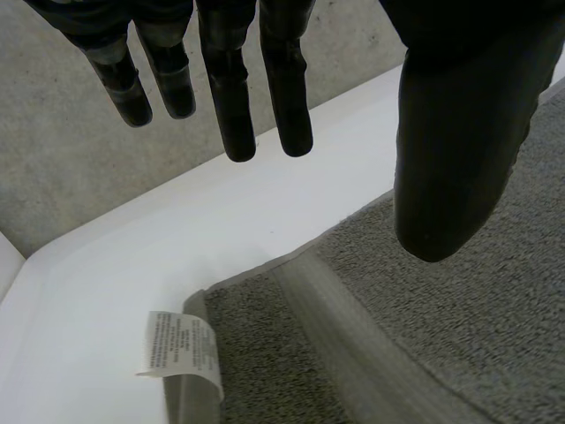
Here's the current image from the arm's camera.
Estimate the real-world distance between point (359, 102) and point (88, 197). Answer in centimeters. 51.0cm or so.
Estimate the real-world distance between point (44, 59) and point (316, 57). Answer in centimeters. 46.9cm or so.
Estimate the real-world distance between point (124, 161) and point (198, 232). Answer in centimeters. 29.8cm or so.
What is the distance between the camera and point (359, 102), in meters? 0.629m from the camera.
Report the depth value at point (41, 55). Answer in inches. I'd estimate 20.4in.
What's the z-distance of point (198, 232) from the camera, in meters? I'd estimate 0.403m.
